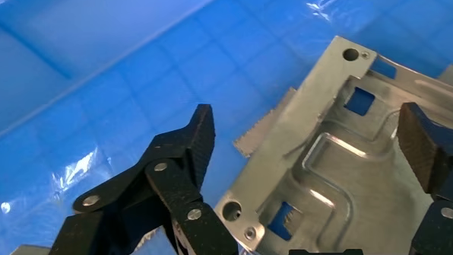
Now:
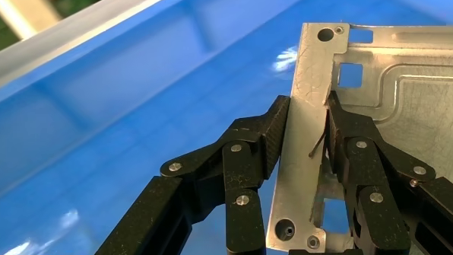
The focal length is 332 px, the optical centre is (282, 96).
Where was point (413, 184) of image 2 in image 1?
on the gripper
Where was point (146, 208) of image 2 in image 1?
on the gripper
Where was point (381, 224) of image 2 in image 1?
on the gripper
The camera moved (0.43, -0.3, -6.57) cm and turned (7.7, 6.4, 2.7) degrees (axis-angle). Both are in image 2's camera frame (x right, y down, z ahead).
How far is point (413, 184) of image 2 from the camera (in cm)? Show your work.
Same point in image 1: it moves with the camera, so can't triangulate
Depth by eye ≈ 10.2 cm
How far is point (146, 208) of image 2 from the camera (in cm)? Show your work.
Same point in image 1: it moves with the camera, so can't triangulate
Depth by eye ≈ 9.1 cm
